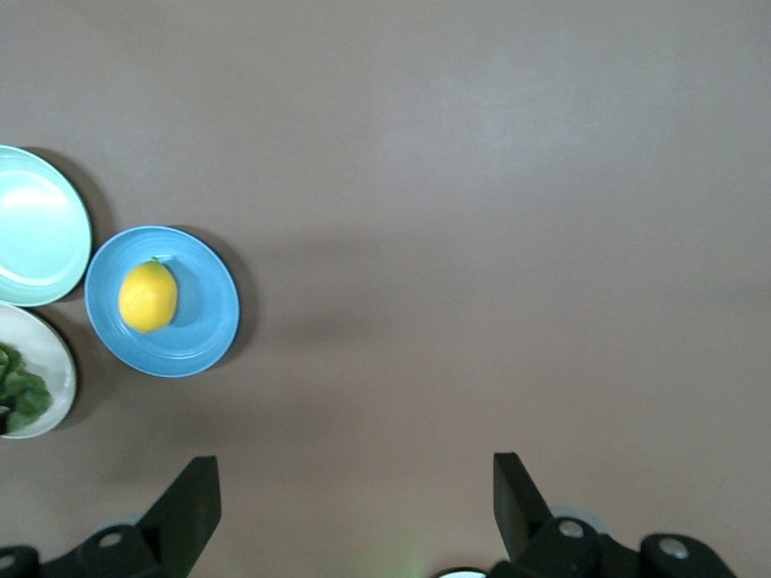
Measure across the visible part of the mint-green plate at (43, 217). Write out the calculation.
Physical size ~ 17.9 cm
Edge pixels: (45, 161), (45, 304)
Apparent size = 304 - 161 = 143 px
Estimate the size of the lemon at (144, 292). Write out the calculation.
Physical size ~ 7.5 cm
Edge pixels: (131, 271), (164, 325)
Apparent size = sqrt((164 - 131)**2 + (325 - 271)**2) = 63 px
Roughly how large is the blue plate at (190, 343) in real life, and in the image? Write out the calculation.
Physical size ~ 19.5 cm
Edge pixels: (86, 301), (237, 301)
Apparent size = 237 - 86 = 151 px
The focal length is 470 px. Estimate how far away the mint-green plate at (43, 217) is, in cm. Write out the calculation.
Distance = focal length * physical size / apparent size = 470 * 17.9 / 143 = 58.8 cm
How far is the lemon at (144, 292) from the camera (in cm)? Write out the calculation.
Distance = focal length * physical size / apparent size = 470 * 7.5 / 63 = 56.0 cm
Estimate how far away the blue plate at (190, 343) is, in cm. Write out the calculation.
Distance = focal length * physical size / apparent size = 470 * 19.5 / 151 = 60.7 cm
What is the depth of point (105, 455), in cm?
66.7
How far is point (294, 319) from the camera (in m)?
0.60
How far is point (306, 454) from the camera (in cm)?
64.7
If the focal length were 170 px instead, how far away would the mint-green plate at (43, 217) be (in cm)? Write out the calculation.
Distance = focal length * physical size / apparent size = 170 * 17.9 / 143 = 21.3 cm
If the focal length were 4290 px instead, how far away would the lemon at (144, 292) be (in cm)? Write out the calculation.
Distance = focal length * physical size / apparent size = 4290 * 7.5 / 63 = 510.7 cm
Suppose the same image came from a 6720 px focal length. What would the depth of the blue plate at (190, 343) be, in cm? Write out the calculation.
Distance = focal length * physical size / apparent size = 6720 * 19.5 / 151 = 867.8 cm
